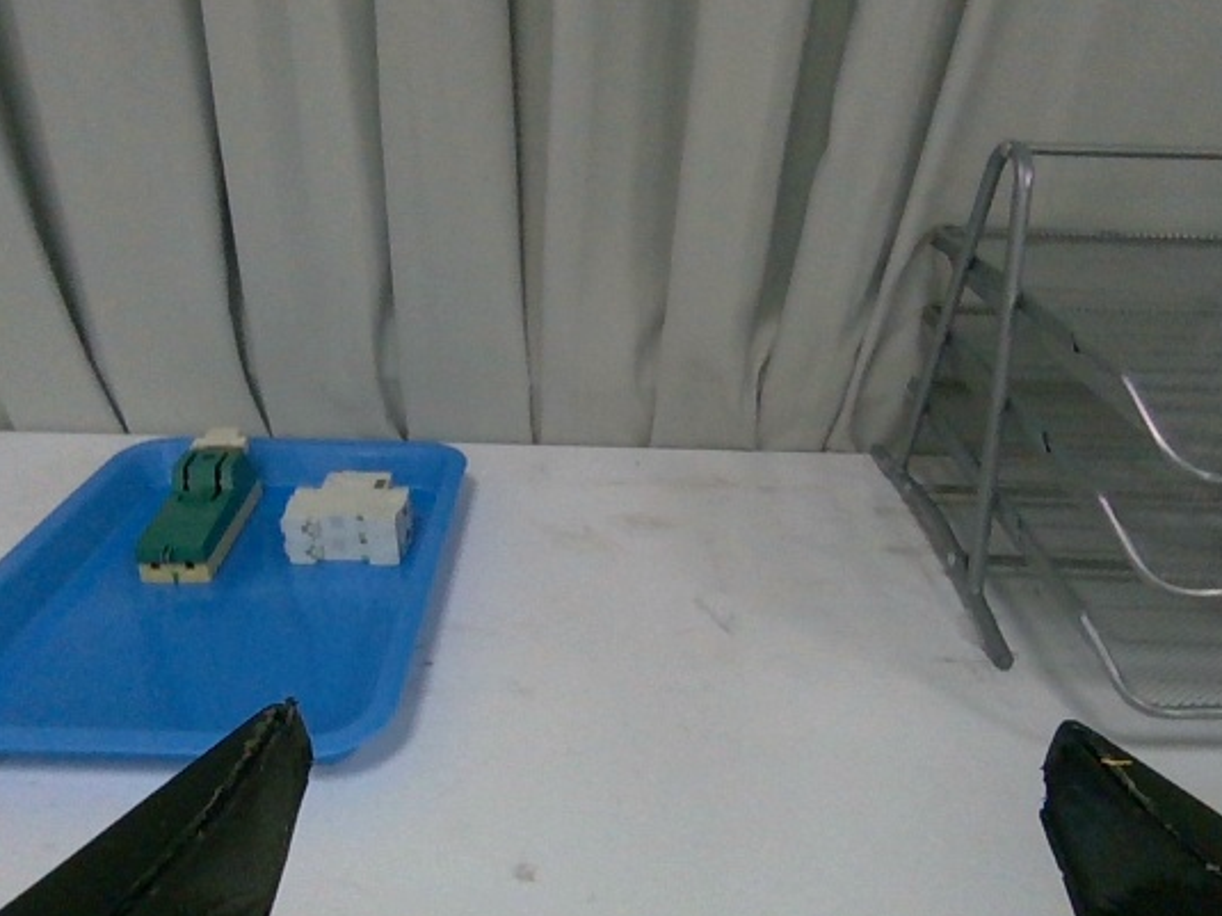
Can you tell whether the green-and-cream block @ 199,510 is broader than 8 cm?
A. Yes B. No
B. No
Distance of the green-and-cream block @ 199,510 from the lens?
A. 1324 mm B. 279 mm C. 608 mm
C. 608 mm
